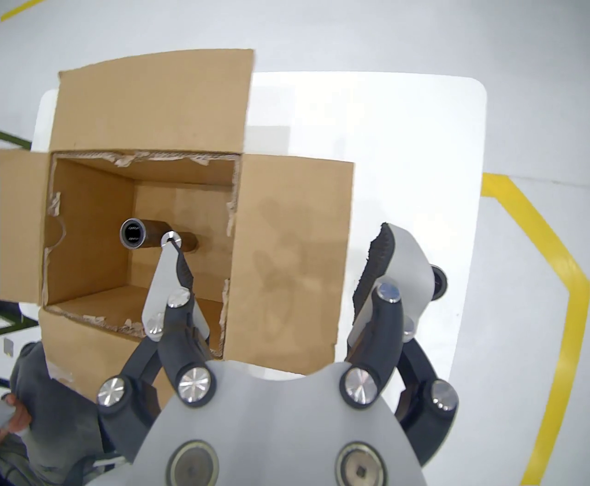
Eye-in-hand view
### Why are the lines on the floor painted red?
The lines on the floor are yellow, not red.

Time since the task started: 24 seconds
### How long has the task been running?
24 seconds

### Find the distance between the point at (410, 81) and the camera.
About 347 mm.

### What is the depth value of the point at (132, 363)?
About 76 mm.

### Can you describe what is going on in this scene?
A two-fingered gripper is held above a white table, with one finger over an open cardboard box and a dark cylindrical part near that fingertip. Another dark round part is partly hidden behind the other finger. The floor around the table is light grey with yellow lines, and part of a person shows at the lower left.

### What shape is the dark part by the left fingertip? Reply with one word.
Cylindrical

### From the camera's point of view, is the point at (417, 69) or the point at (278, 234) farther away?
The point at (417, 69).

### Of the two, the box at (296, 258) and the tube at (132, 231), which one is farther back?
The tube.

